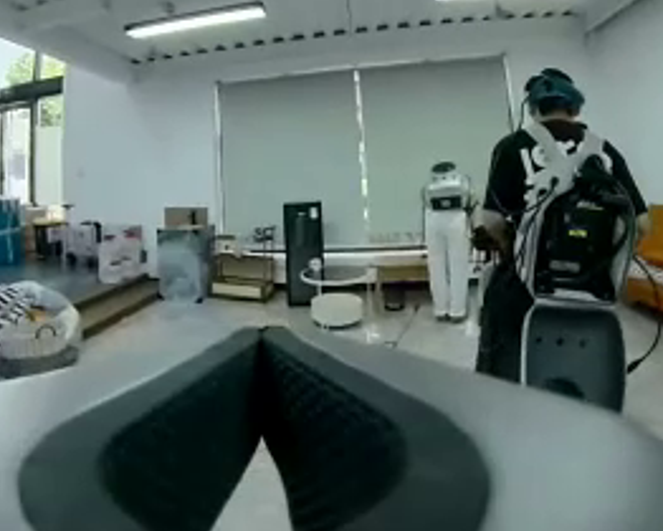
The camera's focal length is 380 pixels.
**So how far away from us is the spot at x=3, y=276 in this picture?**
around 3.502 metres

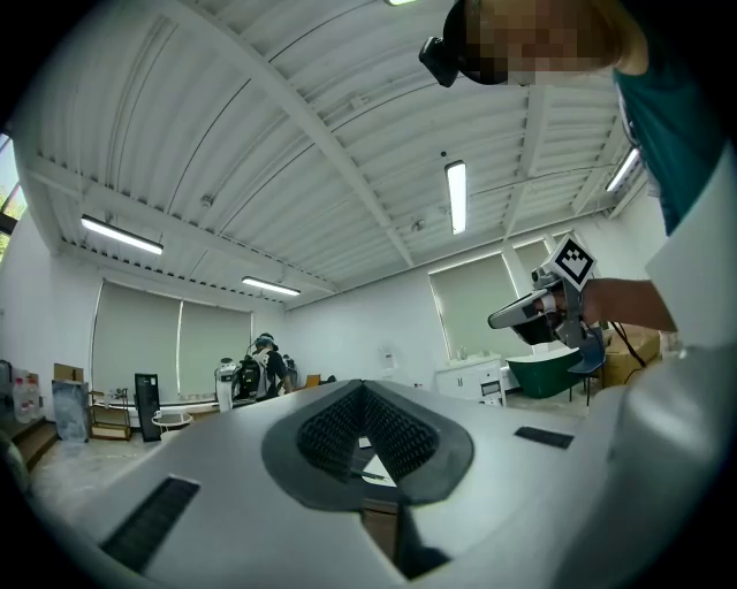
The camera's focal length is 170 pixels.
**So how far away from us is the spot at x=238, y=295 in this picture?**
around 3.752 metres

